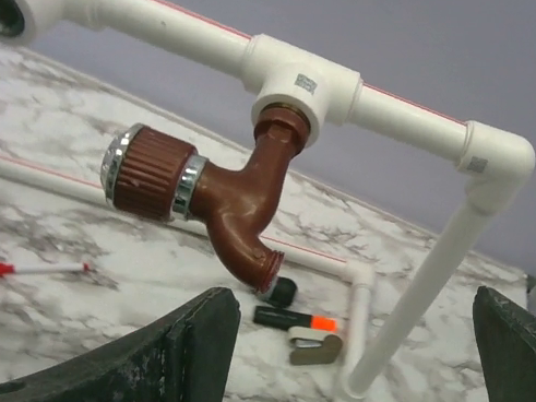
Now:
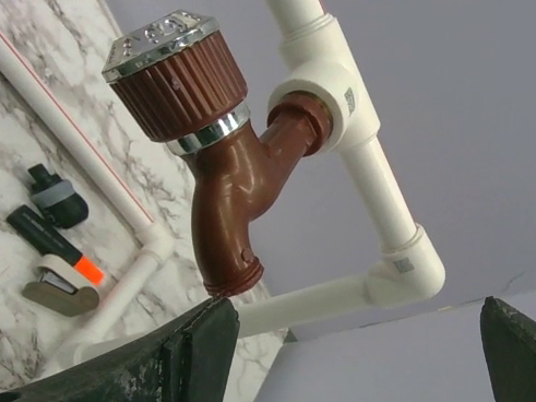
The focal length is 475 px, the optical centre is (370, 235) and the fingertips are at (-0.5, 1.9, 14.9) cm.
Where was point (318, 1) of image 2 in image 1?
[239, 36]
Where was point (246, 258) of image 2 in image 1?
[258, 255]
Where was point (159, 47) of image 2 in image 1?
[113, 164]
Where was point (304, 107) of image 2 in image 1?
[268, 119]
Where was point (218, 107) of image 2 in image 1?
[173, 169]
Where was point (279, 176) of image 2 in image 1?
[269, 183]
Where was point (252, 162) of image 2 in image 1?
[237, 187]
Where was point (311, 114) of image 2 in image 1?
[276, 119]
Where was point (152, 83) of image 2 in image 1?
[128, 188]
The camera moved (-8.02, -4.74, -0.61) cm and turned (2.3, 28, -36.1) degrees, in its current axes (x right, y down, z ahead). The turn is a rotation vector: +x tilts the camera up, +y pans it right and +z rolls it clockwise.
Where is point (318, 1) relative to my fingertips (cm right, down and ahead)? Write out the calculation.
Match in image 1: (239, 36)
Lens distortion: small
Without the rotation = (239, 36) rotated by (-2.3, -28, 36.1) degrees = (139, -107)
Parallax in x = 139 − 318 = -179 px
Pixels from centre = 139 − 370 = -231 px
Depth = (focal length × move right − pixels from centre × move ahead) ÷ parallax = (475 × (-8.02) − (-231) × (-0.61)) ÷ (-179) = (-3809.5 − 140.91) ÷ (-179) = -3950.41 ÷ (-179) = 22.1 cm
Right of the camera = (x − centre x) × depth ÷ focal length = (318 − 370) × 22.1 ÷ 475 = -2.4 cm
Down from the camera = (y − centre y) × depth ÷ focal length = (1 − 235) × 22.1 ÷ 475 = -10.9 cm
From the fingertips = (right, down, depth) − fingertips = (-2.4, -10.9, 22.1) − (-0.5, 1.9, 14.9) = (-1.9, -12.8, 7.2) cm
Between the fingers? no
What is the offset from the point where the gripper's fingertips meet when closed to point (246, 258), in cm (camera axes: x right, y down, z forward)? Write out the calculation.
Match in image 1: (258, 255)
Lens distortion: small
Without the rotation = (258, 255) rotated by (-2.3, -28, 36.1) degrees = (-20, 106)
Parallax in x = -20 − 246 = -266 px
Pixels from centre = -20 − 370 = -390 px
Depth = (focal length × move right − pixels from centre × move ahead) ÷ parallax = (475 × (-8.02) − (-390) × (-0.61)) ÷ (-266) = (-3809.5 − 237.9) ÷ (-266) = -4047.4 ÷ (-266) = 15.2 cm
Right of the camera = (x − centre x) × depth ÷ focal length = (246 − 370) × 15.2 ÷ 475 = -4.0 cm
Down from the camera = (y − centre y) × depth ÷ focal length = (258 − 235) × 15.2 ÷ 475 = 0.7 cm
From the fingertips = (right, down, depth) − fingertips = (-4.0, 0.7, 15.2) − (-0.5, 1.9, 14.9) = (-3.5, -1.2, 0.3) cm
Between the fingers? maybe
